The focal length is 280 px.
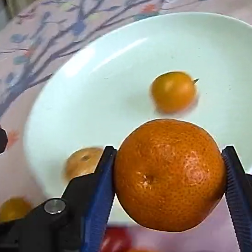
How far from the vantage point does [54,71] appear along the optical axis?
15.64 inches

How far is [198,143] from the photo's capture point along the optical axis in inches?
4.19

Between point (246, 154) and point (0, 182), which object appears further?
point (0, 182)

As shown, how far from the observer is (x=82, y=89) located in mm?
332

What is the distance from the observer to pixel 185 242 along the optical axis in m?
0.192

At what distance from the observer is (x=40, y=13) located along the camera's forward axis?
58.8 centimetres

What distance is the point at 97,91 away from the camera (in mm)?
325

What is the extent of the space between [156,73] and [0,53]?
376 mm

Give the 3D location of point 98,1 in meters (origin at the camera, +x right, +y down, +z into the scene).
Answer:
(-0.059, -0.236, 0.505)

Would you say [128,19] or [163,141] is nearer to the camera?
[163,141]

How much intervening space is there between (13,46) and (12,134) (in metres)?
0.261

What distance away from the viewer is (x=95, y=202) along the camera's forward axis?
8.7 cm

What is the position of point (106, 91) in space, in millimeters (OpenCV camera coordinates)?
(-22, -39, 321)

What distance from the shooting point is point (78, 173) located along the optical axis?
0.718 feet

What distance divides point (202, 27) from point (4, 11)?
1.472m

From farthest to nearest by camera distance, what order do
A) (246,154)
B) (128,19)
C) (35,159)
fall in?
(128,19), (35,159), (246,154)

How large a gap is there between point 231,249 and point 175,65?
0.670ft

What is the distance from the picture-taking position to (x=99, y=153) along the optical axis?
0.225 metres

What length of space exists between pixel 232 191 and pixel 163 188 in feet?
0.083

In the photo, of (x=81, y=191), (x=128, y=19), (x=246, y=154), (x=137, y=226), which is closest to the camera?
(x=81, y=191)

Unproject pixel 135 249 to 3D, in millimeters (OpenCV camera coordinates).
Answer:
(4, 83, 176)

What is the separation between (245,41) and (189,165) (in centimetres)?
21.2

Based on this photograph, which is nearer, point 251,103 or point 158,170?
point 158,170
